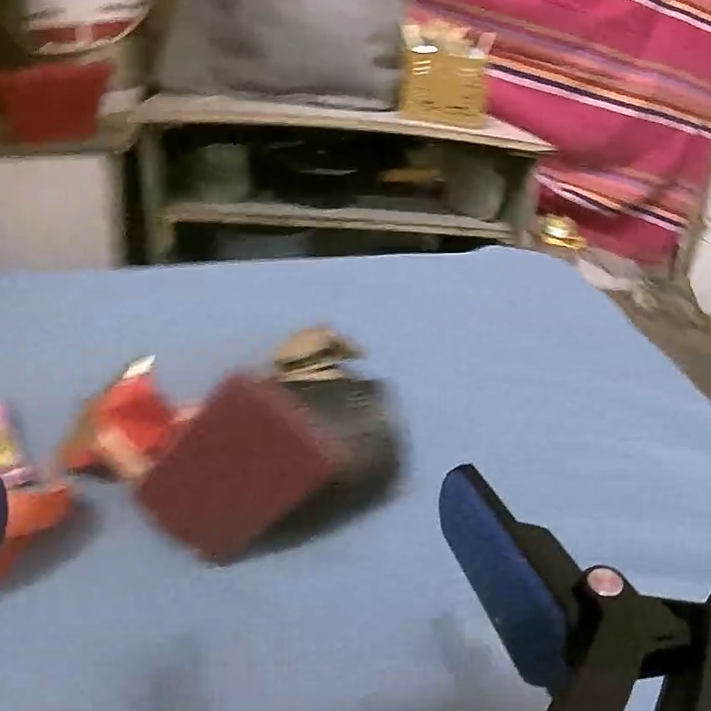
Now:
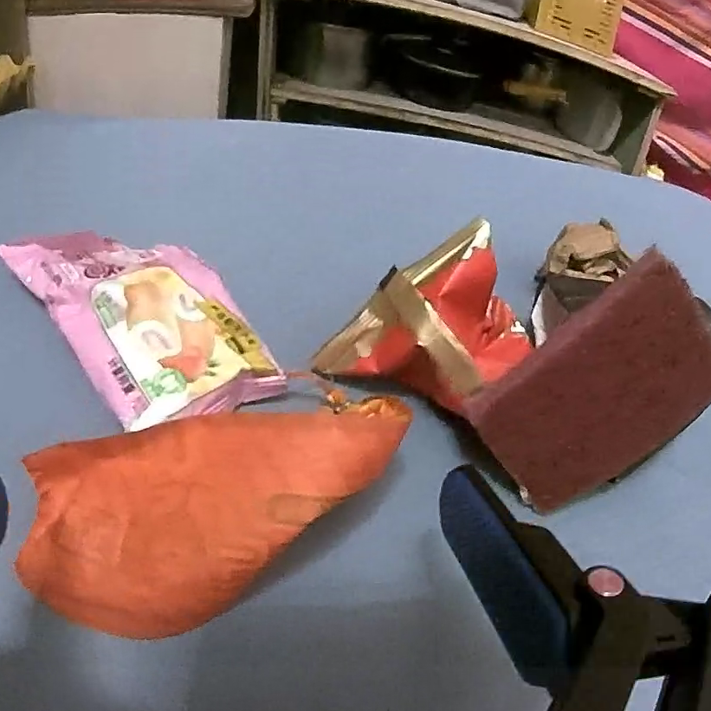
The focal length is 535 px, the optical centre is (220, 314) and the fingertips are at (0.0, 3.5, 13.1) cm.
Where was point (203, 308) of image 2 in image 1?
out of view
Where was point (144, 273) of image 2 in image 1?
out of view
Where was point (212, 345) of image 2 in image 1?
out of view
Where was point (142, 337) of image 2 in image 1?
out of view
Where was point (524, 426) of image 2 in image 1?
[169, 502]
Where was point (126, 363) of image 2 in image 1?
out of view
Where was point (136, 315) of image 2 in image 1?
out of view
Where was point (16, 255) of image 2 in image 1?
out of view
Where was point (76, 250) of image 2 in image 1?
out of view
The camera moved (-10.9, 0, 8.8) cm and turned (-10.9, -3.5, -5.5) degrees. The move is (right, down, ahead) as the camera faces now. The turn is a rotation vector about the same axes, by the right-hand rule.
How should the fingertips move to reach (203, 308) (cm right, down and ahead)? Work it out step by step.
Same point in image 1: out of view, so can't triangulate
Depth: about 19.1 cm
Right of the camera = (x - centre x) * depth / focal length = (203 - 220) * 19.1 / 535 = -0.6 cm
Down from the camera = (y - centre y) * depth / focal length = (308 - 314) * 19.1 / 535 = -0.2 cm
Offset = (right, down, depth) - fingertips = (-0.6, -0.2, 19.1) - (0.0, 3.5, 13.1) = (-0.6, -3.7, 6.0) cm
Is that point where the fingertips would close? no
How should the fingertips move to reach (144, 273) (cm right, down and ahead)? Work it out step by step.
Same point in image 1: out of view, so can't triangulate
Depth: about 20.3 cm
Right of the camera = (x - centre x) * depth / focal length = (144 - 220) * 20.3 / 535 = -2.9 cm
Down from the camera = (y - centre y) * depth / focal length = (273 - 314) * 20.3 / 535 = -1.6 cm
Offset = (right, down, depth) - fingertips = (-2.9, -1.6, 20.3) - (0.0, 3.5, 13.1) = (-2.9, -5.1, 7.2) cm
Is that point where the fingertips would close? no
